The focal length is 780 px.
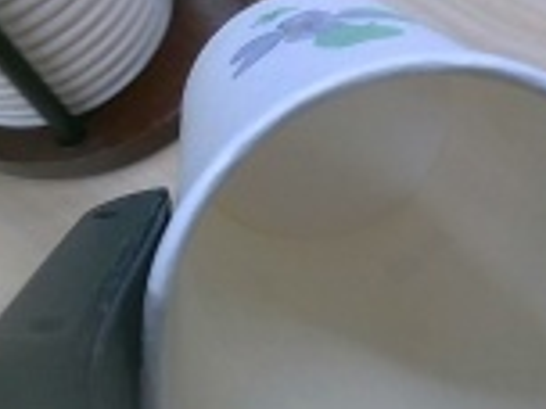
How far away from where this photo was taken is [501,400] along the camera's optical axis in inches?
4.04

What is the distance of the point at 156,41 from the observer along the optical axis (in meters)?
0.213

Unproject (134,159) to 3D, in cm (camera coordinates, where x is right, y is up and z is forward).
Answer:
(-3.7, 1.2, 21.4)

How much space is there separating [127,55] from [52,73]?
0.070 ft

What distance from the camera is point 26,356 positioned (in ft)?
0.221

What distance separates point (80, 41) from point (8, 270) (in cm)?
6.5

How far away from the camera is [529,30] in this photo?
0.683 feet

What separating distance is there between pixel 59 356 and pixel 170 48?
0.516 feet

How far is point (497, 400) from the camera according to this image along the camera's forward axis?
10.3 centimetres

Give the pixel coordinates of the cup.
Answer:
(400, 306)

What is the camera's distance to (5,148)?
0.211 m

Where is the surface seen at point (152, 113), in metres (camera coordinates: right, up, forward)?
(-0.031, 0.024, 0.208)

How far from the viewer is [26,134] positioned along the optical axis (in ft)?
0.693

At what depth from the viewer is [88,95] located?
20.5 centimetres
